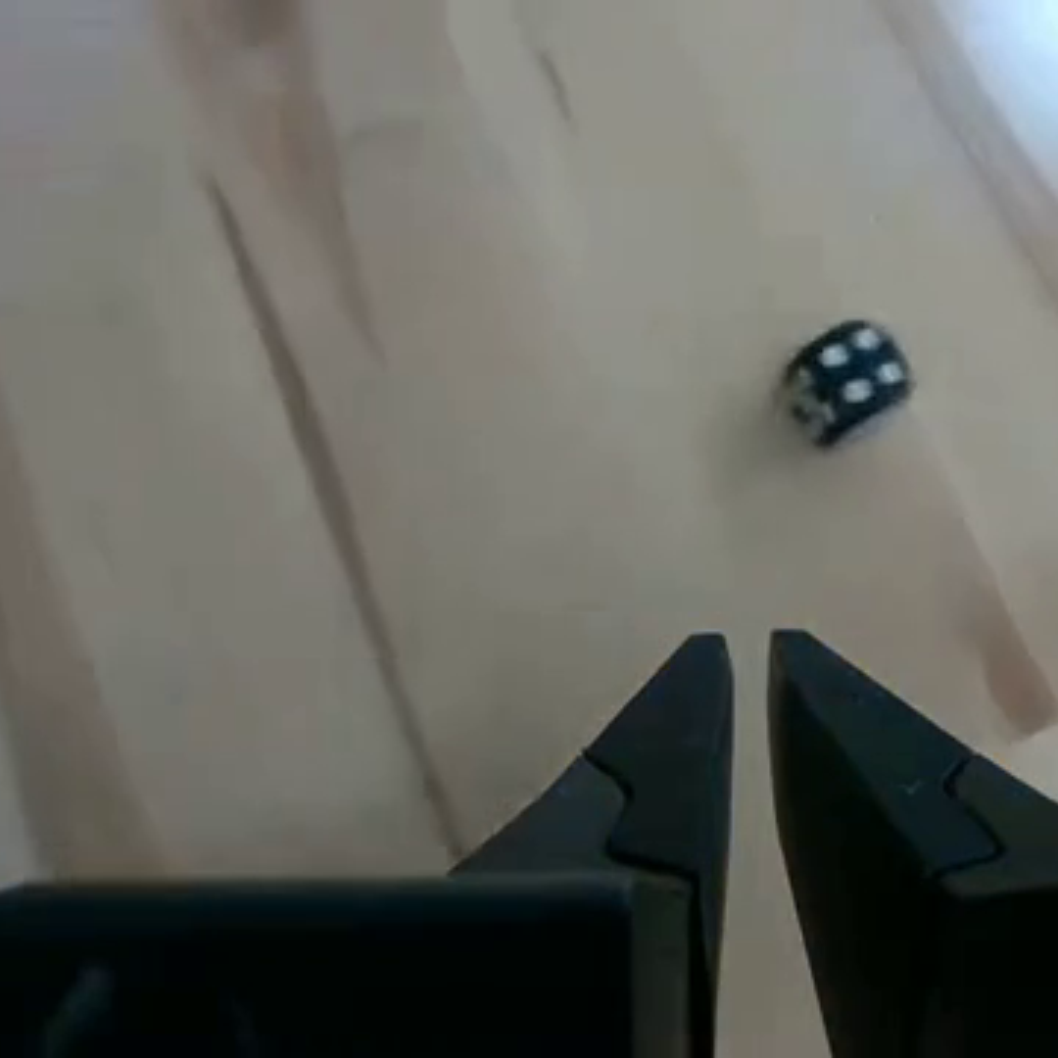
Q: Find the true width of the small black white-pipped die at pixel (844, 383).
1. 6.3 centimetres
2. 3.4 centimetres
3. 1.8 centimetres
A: 3.
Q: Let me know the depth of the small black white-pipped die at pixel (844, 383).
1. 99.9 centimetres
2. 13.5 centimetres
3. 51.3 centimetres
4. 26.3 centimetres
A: 2.
